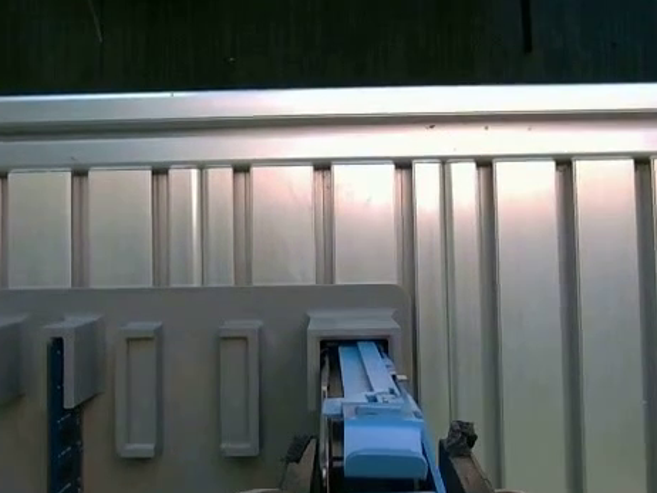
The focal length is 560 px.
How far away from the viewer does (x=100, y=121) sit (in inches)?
10.78

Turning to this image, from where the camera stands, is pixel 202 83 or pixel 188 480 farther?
pixel 202 83

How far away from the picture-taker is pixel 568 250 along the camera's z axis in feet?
0.898

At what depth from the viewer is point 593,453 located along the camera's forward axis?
10.70 inches

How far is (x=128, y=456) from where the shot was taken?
0.257 meters

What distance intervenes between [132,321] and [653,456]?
0.848ft

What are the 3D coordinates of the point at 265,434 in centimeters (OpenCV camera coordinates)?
(-2.9, 8.6, 26.3)

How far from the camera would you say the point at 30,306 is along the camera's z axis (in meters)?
0.268

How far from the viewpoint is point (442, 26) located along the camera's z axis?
108.6cm

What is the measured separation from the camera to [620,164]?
27.2 centimetres

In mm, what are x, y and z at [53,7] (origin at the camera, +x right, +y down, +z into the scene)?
(-545, -474, 1102)

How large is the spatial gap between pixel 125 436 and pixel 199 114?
6.05 inches

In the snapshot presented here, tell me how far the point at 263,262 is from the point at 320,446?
0.454ft

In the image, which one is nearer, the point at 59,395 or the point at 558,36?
the point at 59,395

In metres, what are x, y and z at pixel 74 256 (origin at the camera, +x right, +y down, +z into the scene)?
(-0.123, 0.005, 0.276)

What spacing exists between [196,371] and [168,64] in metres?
0.963

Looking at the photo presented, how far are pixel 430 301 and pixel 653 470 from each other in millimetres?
137

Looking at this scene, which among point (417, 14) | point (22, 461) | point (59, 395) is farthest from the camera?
point (417, 14)

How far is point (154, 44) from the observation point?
1.096m

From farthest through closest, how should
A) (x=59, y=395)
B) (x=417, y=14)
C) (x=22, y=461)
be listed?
(x=417, y=14) → (x=22, y=461) → (x=59, y=395)

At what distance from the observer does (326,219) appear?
27.5 cm

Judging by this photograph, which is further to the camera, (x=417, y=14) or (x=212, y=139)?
(x=417, y=14)

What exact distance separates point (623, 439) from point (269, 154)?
22.2 cm
